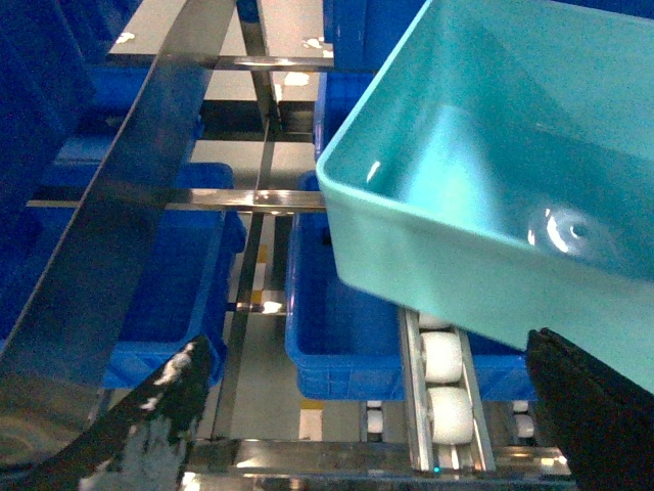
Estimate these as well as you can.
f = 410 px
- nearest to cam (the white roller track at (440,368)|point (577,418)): point (577,418)
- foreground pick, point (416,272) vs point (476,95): point (416,272)
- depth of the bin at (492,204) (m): 0.352
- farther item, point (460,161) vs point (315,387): point (315,387)
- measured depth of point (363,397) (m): 0.592
